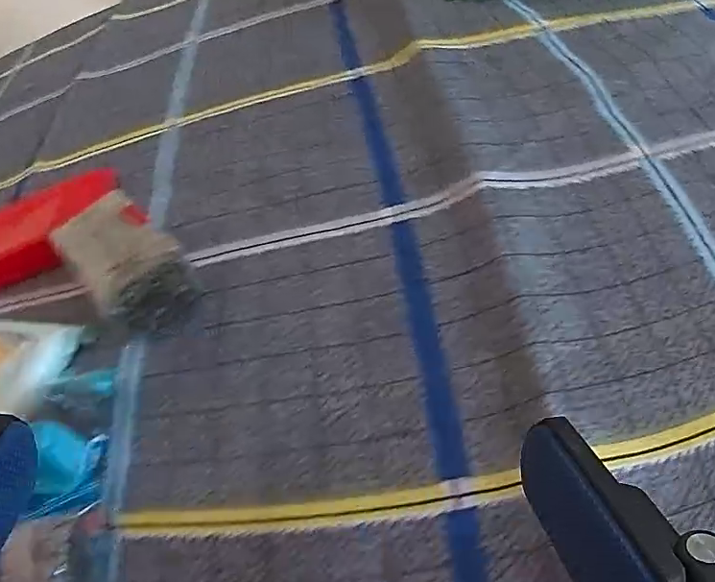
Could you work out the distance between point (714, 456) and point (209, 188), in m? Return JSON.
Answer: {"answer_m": 0.227}
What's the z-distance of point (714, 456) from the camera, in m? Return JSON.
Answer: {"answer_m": 0.135}
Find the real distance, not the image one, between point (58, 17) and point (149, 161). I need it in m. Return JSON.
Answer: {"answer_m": 0.528}
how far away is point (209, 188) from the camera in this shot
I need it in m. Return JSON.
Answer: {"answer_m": 0.260}
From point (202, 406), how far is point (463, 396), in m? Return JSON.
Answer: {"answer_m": 0.083}
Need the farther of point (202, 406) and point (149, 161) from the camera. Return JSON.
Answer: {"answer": "point (149, 161)"}
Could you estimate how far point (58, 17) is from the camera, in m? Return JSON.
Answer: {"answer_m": 0.636}
